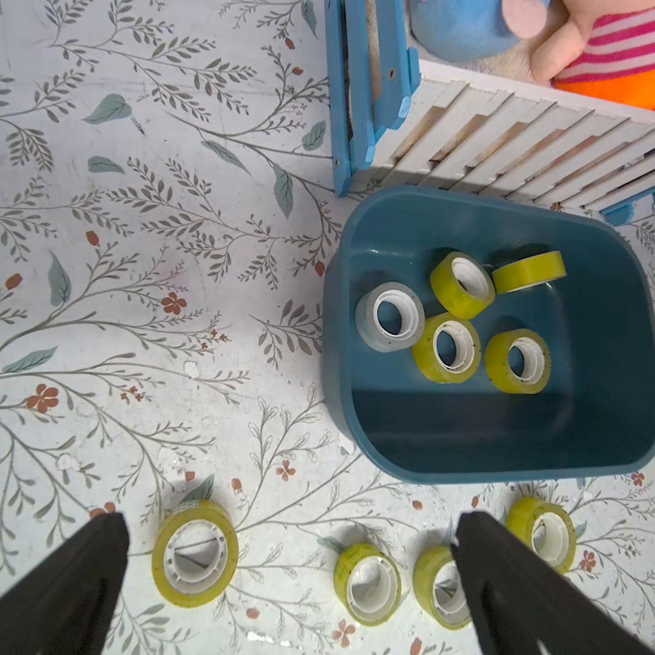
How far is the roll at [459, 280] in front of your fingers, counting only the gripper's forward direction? 218 millimetres.
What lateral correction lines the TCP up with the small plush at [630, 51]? 229 millimetres right.
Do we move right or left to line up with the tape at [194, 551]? Left.
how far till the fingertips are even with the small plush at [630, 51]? 244 millimetres.
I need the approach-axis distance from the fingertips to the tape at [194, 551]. 79 millimetres.
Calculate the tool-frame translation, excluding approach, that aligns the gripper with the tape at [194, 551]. 65 millimetres left and 129 millimetres down.
